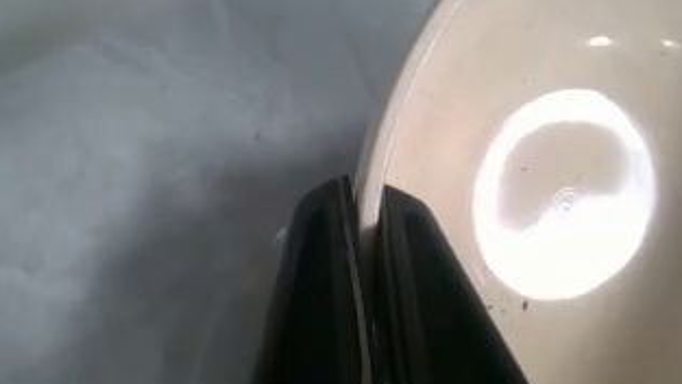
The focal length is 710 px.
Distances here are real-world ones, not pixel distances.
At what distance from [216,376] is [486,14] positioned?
0.585 metres

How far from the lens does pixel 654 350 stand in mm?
169

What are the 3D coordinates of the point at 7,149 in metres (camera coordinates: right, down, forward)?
(-0.296, -0.038, 0.620)

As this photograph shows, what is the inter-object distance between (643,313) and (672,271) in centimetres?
1.2

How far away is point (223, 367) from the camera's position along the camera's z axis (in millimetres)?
663

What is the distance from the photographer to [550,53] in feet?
0.513

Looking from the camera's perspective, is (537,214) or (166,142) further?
(166,142)

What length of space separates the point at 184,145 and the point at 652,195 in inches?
20.83

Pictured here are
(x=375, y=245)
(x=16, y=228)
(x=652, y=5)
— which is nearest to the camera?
(x=375, y=245)

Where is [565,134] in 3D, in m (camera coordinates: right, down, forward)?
(0.051, -0.013, 0.168)

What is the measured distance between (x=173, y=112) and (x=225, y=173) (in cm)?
7.3

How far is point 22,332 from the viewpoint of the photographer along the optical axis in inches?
24.39

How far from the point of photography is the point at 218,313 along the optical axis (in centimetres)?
66.1

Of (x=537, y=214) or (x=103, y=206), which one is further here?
(x=103, y=206)

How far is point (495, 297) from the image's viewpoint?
16.9 cm

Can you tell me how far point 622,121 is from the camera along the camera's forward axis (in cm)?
17.0

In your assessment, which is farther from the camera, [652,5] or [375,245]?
[652,5]

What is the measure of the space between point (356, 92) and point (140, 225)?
0.238 metres

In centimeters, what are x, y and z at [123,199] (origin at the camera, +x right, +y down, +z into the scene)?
(-19.9, 0.7, 64.1)

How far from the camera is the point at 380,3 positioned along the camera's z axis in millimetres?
694

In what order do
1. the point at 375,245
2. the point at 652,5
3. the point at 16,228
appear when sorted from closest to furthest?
the point at 375,245 → the point at 652,5 → the point at 16,228

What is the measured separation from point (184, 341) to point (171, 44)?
27.4 cm

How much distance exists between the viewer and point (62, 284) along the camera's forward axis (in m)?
0.628
